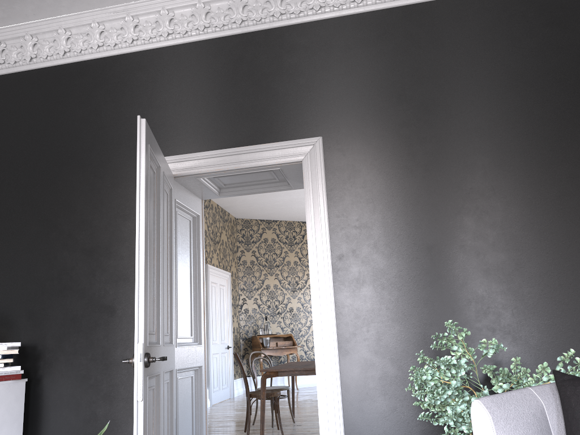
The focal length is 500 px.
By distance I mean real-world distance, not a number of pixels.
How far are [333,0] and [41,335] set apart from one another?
3479 mm

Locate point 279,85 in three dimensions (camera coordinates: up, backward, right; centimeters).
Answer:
(112, -395, -8)

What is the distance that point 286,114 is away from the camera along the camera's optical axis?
12.7 ft

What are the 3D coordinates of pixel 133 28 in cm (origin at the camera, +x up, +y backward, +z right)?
(169, -426, -133)

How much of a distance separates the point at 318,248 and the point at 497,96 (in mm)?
1687

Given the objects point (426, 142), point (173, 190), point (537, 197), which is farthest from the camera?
point (173, 190)

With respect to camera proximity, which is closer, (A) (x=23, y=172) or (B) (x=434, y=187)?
(B) (x=434, y=187)

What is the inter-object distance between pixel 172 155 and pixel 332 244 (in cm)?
148

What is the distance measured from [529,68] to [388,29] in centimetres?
107

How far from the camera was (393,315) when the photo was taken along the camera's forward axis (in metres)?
3.42

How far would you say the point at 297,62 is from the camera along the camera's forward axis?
3959 millimetres

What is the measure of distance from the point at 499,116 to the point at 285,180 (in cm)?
177

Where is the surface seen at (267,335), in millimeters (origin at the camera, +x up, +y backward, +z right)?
(-2336, -10914, -486)

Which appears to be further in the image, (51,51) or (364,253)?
(51,51)

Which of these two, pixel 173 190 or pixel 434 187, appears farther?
pixel 173 190

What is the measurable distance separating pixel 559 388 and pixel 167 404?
7.91 ft

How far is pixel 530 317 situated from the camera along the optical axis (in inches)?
128

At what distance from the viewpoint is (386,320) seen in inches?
135

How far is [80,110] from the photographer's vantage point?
427 cm

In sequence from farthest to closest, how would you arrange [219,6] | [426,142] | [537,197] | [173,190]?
[219,6] > [173,190] > [426,142] > [537,197]

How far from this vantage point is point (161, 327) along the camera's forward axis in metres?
3.18

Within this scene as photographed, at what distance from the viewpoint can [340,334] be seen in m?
3.46

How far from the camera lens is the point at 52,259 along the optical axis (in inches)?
159
